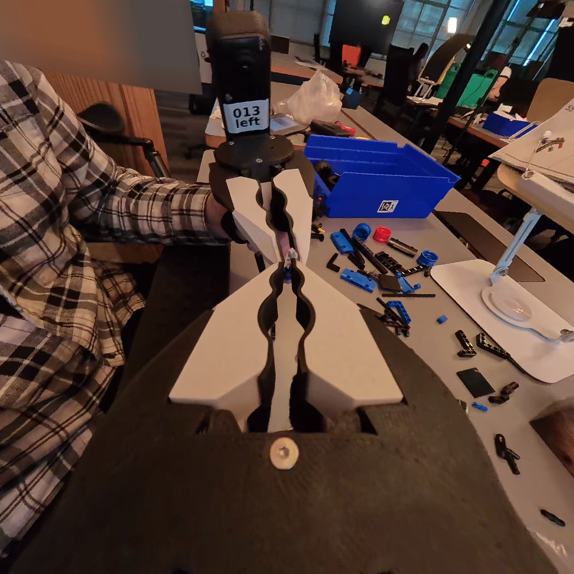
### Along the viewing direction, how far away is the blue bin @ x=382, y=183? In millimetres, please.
473 millimetres

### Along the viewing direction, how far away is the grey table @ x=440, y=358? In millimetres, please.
318 millimetres

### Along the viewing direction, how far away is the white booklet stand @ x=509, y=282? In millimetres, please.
445 millimetres

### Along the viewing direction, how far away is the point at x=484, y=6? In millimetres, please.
4985 millimetres

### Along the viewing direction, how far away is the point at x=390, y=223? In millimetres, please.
547 millimetres

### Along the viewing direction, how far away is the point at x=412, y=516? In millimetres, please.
41 millimetres

